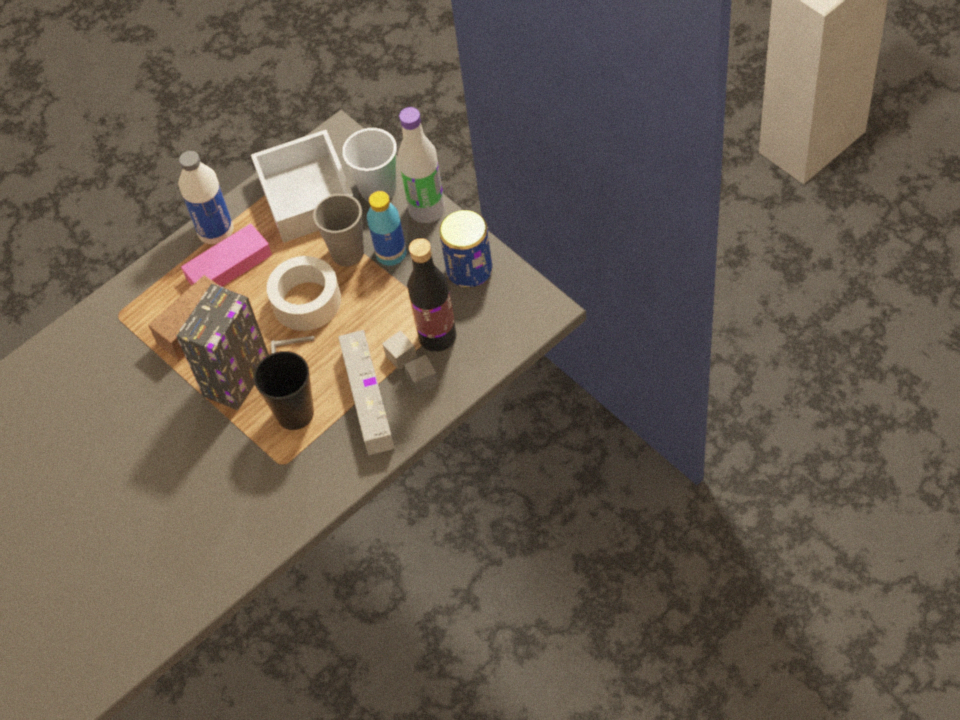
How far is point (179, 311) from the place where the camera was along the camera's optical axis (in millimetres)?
2557

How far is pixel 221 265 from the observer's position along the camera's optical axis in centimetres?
262.6

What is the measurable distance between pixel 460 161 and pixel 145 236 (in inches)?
30.05

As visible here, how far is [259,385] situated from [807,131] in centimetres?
170.3

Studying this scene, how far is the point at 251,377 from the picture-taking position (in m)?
2.518

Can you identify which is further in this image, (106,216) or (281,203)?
(106,216)

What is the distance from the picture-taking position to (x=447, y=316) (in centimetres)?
248.1

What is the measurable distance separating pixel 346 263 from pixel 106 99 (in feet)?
5.706

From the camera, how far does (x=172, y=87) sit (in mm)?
4139

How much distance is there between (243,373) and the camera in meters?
2.487

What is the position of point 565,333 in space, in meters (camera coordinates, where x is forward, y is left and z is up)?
(2.561, -0.132, 0.041)

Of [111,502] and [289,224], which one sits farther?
[289,224]

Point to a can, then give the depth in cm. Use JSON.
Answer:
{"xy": [466, 248], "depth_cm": 251.2}

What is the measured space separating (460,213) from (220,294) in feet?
1.287

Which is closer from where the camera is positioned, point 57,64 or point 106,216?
point 106,216

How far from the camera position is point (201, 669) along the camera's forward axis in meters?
3.298

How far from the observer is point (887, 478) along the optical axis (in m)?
3.391

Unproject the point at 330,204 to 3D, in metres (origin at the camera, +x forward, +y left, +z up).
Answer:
(2.597, 0.235, 0.244)

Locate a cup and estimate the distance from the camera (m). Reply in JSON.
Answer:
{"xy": [341, 228], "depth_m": 2.644}
